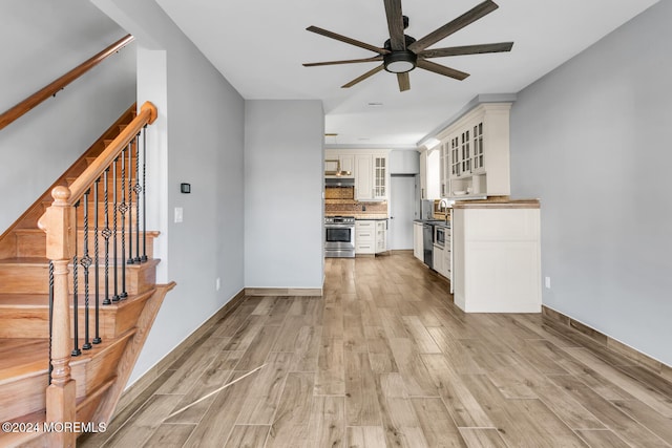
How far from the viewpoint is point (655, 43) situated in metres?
2.36

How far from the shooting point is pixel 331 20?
256cm

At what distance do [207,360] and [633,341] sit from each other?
321 cm

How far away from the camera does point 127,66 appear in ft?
11.3

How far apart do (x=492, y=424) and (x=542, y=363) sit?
3.21 feet

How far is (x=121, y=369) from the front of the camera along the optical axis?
1.93 meters

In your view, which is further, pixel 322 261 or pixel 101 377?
pixel 322 261

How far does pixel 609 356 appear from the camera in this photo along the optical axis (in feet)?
8.43

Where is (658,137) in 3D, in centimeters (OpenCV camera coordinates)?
(226, -60, 233)

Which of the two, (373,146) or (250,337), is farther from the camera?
(373,146)

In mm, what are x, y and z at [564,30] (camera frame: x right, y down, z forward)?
(1846, -1562, 2699)

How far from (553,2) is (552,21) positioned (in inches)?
10.6

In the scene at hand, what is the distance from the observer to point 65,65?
2.65m

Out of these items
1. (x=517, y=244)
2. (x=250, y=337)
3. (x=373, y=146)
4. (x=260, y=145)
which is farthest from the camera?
(x=373, y=146)

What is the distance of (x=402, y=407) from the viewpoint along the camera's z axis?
189 centimetres

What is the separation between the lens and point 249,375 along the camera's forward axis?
2.28 metres

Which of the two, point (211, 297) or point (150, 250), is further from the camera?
point (211, 297)

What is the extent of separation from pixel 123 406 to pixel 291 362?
3.44ft

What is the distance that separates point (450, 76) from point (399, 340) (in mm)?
2244

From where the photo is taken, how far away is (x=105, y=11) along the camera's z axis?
1.93 meters

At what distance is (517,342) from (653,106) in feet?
6.67

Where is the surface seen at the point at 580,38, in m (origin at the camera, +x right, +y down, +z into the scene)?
(2.06, -1.57, 2.82)

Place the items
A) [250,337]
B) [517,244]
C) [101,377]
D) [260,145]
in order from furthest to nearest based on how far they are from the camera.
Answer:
[260,145] → [517,244] → [250,337] → [101,377]
